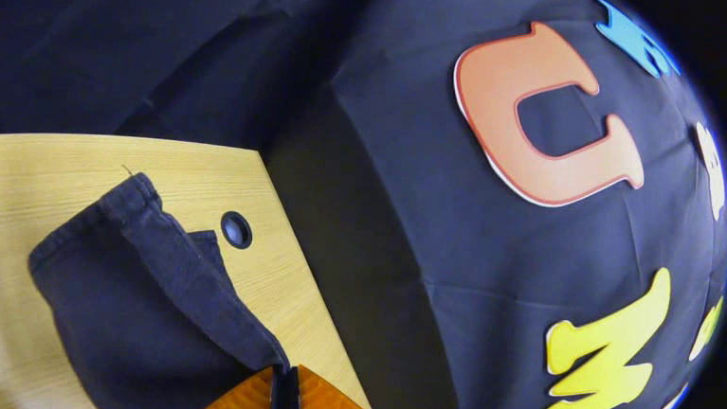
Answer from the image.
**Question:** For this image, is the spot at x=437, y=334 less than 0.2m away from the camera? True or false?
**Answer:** False.

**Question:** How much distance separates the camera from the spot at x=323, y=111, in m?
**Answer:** ~0.437m.

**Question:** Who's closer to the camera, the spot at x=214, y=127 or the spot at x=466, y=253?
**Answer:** The spot at x=466, y=253.

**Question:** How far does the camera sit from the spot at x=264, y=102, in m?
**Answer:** ~0.484m.

